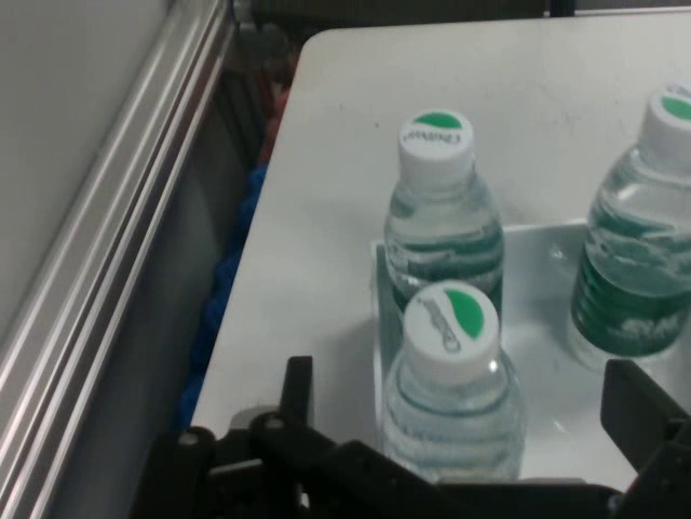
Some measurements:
how wide would u say the cap near column 449, row 318 is
I need it in mm. Return JSON. Answer: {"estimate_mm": 32}
